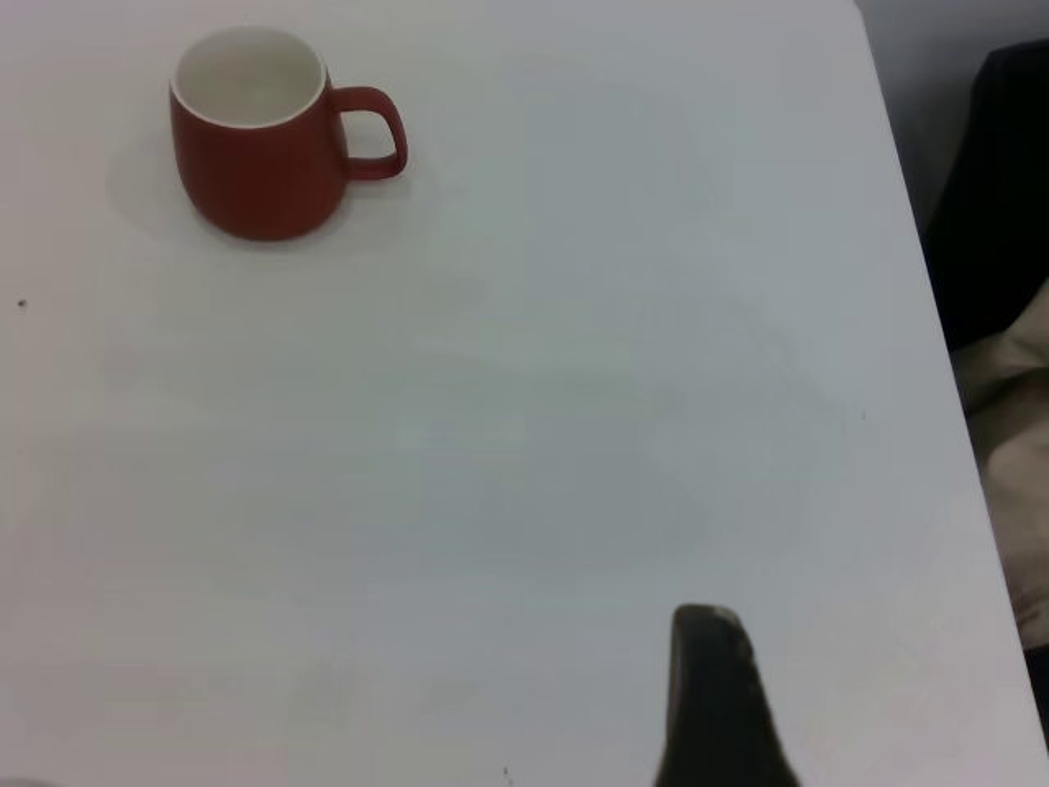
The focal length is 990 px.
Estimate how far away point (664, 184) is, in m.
0.597
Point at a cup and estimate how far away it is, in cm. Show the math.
Pixel: (267, 168)
Opposite edges: (183, 182), (331, 85)
Size in pixels = √((331 - 183)² + (182 - 85)²) = 177 px
Real size ≈ 9.5 cm
Depth = focal length × real size / size in pixels = 990 × 9.5 / 177 = 53.1 cm
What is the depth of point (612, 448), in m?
0.506
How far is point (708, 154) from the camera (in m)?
0.612
